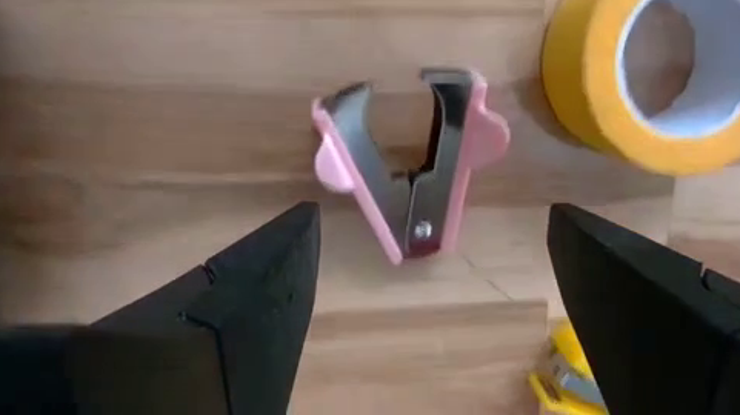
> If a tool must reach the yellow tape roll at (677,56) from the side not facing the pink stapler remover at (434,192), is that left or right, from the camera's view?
right
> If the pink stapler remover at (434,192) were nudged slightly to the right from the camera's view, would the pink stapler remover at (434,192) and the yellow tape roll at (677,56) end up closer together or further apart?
closer together
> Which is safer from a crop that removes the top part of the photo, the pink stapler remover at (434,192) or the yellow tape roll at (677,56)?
the pink stapler remover
